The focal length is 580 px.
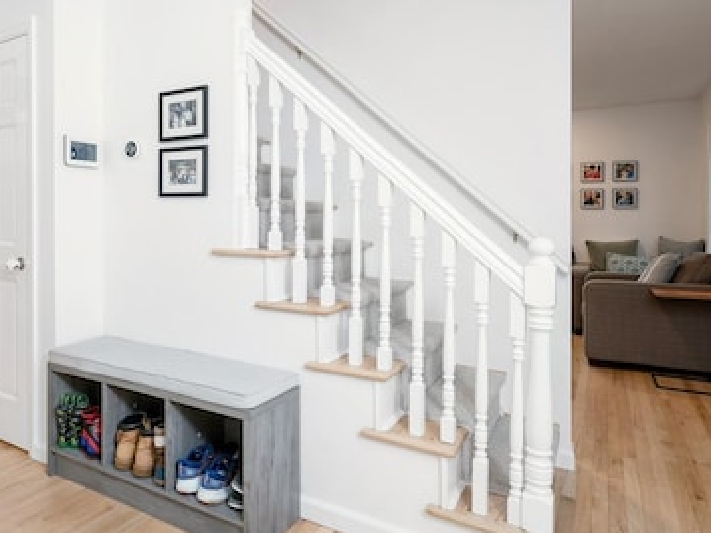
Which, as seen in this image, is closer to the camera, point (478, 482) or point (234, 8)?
point (478, 482)

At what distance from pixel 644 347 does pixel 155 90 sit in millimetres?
4005

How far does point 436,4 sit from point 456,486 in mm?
2289

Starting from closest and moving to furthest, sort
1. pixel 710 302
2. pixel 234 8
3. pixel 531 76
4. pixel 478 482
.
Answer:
pixel 478 482
pixel 234 8
pixel 531 76
pixel 710 302

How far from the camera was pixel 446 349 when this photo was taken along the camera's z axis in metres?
1.99

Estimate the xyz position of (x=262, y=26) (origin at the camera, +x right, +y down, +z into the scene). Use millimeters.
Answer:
(-578, -1452, 3445)

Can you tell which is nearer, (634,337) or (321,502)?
(321,502)

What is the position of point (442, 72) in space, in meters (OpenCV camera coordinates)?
(0.41, -0.98, 3.03)

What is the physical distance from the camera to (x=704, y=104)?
6.54m

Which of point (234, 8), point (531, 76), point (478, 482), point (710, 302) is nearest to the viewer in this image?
point (478, 482)

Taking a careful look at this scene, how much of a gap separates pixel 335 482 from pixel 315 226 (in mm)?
1263

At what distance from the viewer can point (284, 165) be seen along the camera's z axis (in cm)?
339

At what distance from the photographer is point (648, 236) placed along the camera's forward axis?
286 inches

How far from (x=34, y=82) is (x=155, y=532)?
6.63ft

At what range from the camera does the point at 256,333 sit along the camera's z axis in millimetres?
2287

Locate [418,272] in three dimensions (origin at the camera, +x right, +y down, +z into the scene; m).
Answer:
(0.20, 0.02, 2.00)

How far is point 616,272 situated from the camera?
21.2 ft

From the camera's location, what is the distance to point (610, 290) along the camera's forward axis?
4.86 m

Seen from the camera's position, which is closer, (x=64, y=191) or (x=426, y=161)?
(x=64, y=191)

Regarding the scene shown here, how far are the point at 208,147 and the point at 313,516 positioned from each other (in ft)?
5.02

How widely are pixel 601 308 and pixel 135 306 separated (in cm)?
367

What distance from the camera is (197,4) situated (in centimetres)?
242

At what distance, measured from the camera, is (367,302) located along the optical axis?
96.0 inches
